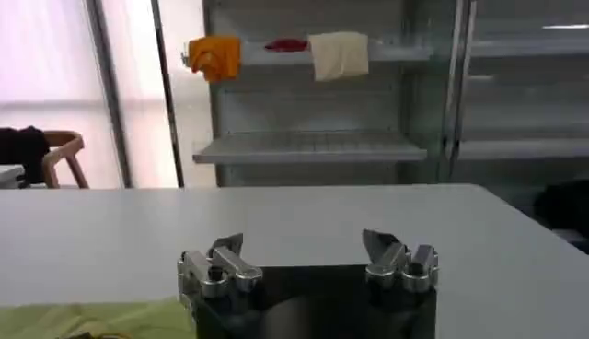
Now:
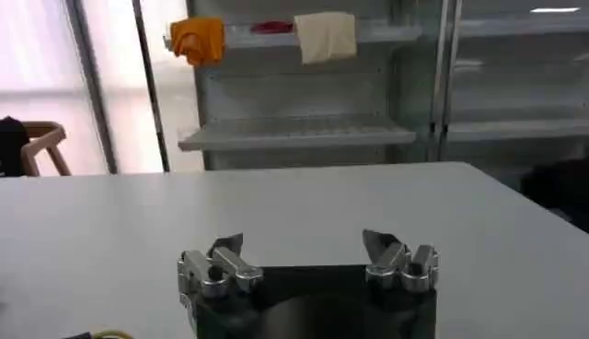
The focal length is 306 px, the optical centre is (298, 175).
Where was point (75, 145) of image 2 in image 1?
[93, 154]
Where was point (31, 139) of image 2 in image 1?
[51, 148]
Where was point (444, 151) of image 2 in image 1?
[455, 169]
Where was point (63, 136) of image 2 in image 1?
[82, 146]
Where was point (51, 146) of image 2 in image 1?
[71, 155]
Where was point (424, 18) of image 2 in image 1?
[436, 40]
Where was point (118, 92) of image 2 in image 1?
[136, 104]
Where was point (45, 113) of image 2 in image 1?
[62, 123]
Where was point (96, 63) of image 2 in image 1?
[116, 76]
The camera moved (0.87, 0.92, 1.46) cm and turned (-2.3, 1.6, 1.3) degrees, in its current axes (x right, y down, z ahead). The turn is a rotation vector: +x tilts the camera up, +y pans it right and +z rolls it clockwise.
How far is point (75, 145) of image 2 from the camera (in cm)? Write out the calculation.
Same point in image 1: (93, 154)
Lens distortion: small
Corrected for the turn = (93, 154) rotated by (2.3, -1.6, -1.3) degrees = (79, 146)
Shift in x = 79 - 75 = 4 px, too small to triangulate
Depth ≈ 186.0 cm
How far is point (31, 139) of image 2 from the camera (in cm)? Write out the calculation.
Same point in image 1: (51, 148)
Lens distortion: small
Corrected for the turn = (51, 148) rotated by (2.3, -1.6, -1.3) degrees = (35, 141)
Shift in x = 35 - 31 = 4 px, too small to triangulate
Depth ≈ 167.3 cm
